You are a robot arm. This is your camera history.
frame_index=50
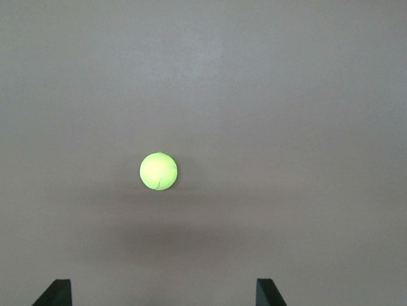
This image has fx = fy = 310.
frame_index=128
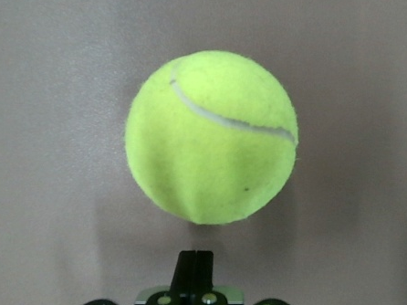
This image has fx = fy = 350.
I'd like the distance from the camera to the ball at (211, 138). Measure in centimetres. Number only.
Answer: 12.1
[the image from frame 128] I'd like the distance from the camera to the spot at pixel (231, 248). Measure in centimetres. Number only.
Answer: 16.7
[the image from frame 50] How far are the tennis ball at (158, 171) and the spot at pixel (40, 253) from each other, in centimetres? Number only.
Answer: 30.5
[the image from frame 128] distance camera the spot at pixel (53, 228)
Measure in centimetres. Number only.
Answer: 16.3
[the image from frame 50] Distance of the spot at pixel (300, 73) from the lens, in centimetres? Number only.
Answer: 56.8
